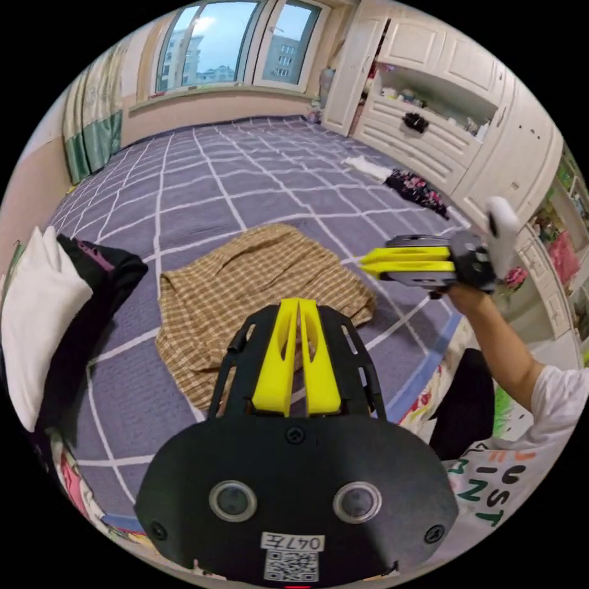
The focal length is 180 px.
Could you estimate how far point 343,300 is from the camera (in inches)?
10.28

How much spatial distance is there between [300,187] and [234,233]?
0.301m

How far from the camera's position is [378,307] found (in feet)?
0.954

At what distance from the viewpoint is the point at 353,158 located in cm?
75.4

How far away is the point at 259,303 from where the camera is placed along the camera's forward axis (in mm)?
229

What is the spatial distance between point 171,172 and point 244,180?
305 mm

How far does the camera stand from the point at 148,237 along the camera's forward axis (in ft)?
0.898

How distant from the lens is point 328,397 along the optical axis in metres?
0.062

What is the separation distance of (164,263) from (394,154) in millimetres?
1489

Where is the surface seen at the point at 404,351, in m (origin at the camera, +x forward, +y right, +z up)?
(0.250, 0.184, -0.095)

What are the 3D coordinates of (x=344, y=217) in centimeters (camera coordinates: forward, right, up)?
(43.6, 13.5, 20.8)

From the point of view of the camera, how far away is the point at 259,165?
0.545m

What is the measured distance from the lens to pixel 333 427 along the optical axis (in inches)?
1.82

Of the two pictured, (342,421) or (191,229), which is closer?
(342,421)

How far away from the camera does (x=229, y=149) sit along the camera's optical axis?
0.624 meters

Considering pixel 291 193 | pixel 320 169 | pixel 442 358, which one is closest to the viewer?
pixel 442 358

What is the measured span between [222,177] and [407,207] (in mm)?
725

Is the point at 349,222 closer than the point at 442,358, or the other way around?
the point at 442,358

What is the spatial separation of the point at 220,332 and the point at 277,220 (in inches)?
10.75

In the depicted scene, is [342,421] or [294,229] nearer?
[342,421]

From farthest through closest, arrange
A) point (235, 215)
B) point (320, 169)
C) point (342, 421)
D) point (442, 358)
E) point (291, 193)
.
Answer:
point (320, 169), point (291, 193), point (235, 215), point (442, 358), point (342, 421)

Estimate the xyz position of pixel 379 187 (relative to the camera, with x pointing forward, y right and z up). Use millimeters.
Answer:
(639, 374, 474)

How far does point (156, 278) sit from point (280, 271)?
0.207 meters
